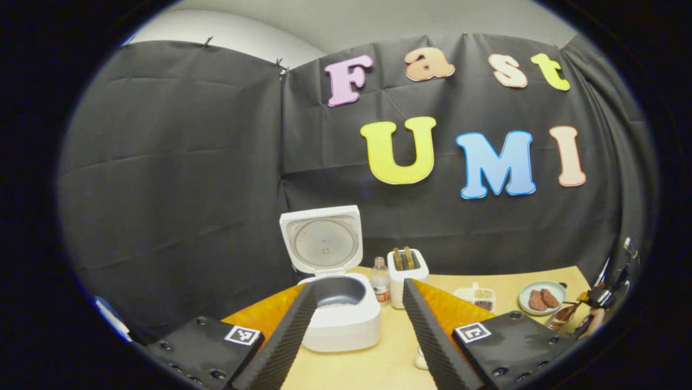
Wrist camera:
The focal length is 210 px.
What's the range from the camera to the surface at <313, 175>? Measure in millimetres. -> 1121 mm
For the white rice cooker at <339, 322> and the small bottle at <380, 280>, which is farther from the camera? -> the small bottle
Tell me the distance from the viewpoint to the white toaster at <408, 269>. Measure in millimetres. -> 648 mm
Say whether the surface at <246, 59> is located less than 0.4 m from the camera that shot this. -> no
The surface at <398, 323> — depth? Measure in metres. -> 0.529 m
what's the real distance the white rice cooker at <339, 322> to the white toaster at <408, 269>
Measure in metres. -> 0.358 m
